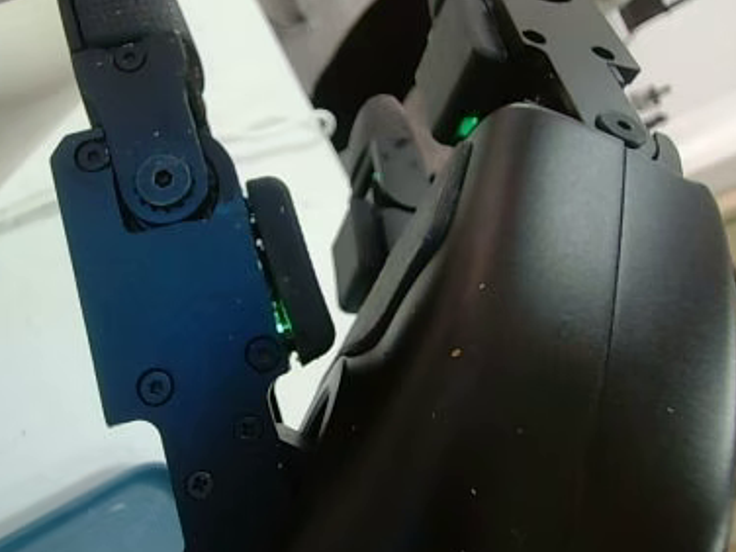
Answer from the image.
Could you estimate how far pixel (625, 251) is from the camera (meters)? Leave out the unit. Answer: 0.068
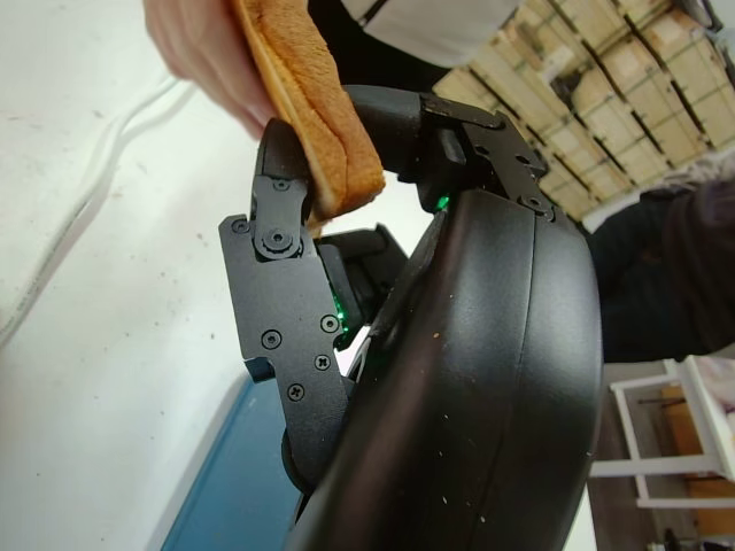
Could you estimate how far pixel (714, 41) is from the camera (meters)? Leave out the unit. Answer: 2.043
